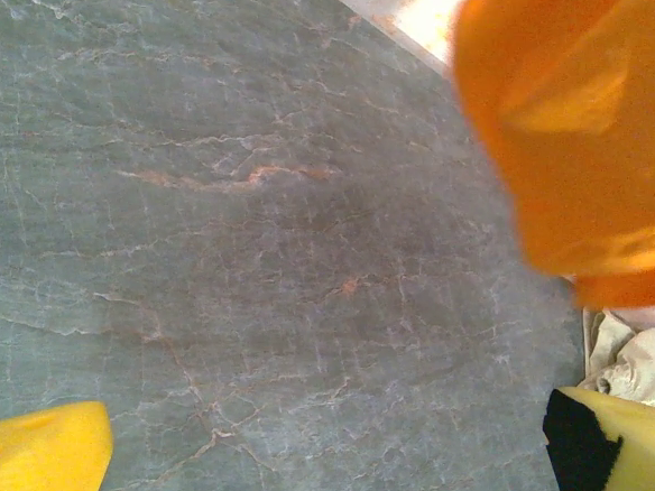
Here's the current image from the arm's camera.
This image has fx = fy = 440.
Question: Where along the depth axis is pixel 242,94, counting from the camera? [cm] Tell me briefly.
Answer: The z-distance from the camera to pixel 242,94 is 35.5 cm.

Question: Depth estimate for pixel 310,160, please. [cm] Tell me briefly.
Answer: Relative to the camera, pixel 310,160 sits at a depth of 37.6 cm.

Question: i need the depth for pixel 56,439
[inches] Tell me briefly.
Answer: Seen from the camera, pixel 56,439 lies at a depth of 3.0 in.

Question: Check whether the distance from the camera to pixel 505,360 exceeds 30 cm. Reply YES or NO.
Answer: YES

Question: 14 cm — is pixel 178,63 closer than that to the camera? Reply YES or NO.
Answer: NO

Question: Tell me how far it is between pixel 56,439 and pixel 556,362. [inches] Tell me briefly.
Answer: Pixel 56,439 and pixel 556,362 are 21.7 in apart.

